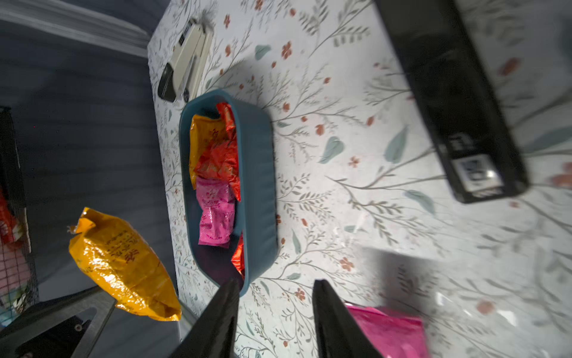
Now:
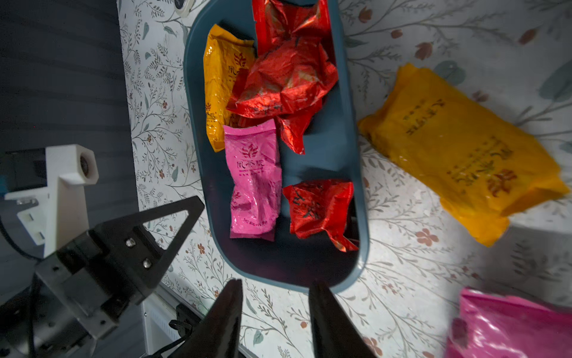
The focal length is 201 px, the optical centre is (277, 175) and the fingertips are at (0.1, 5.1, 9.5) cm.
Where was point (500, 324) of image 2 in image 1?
[364, 328]
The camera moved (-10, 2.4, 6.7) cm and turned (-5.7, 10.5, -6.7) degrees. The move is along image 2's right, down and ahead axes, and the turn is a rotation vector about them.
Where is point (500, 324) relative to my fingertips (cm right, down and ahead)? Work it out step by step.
Same point in image 1: (364, 328)
Lens distortion: small
Without the rotation = (364, 328) rotated by (5.7, -10.5, 6.7) degrees = (304, 298)
Shift in x = 304 − 500 = -196 px
Pixels from centre = 304 − 277 = 27 px
Depth = (focal length × move right − pixels from centre × move ahead) ÷ shift = (201 × (-10) − 27 × 6.7) ÷ (-196) = (-2010 − 180.9) ÷ (-196) = -2190.9 ÷ (-196) = 11.2 cm
Right of the camera ≈ 12.5 cm
Down from the camera ≈ 7.8 cm
From the fingertips = (right, down, depth) − fingertips = (12.5, 7.8, 11.2) − (0.1, 5.1, 9.5) = (12.4, 2.7, 1.7) cm
If I closed now, would that point be between the fingertips? no
